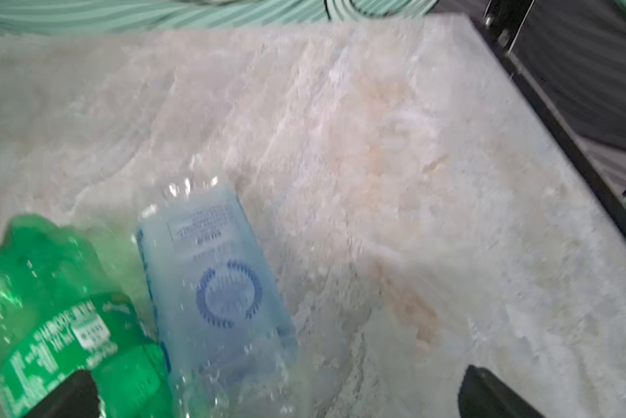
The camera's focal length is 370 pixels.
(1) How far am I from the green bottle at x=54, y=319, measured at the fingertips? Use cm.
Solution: 10.9
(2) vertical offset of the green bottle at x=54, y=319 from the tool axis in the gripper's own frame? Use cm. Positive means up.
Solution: -3.1
